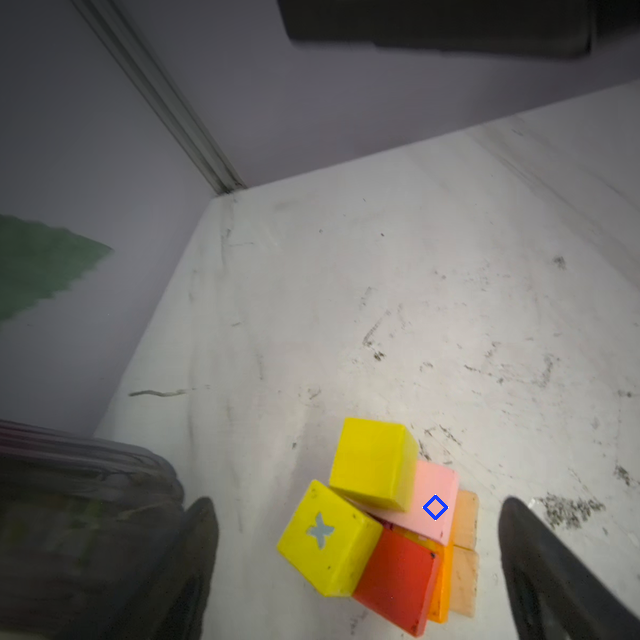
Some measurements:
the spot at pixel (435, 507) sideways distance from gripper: 1.4in right
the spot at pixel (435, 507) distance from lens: 6.4in
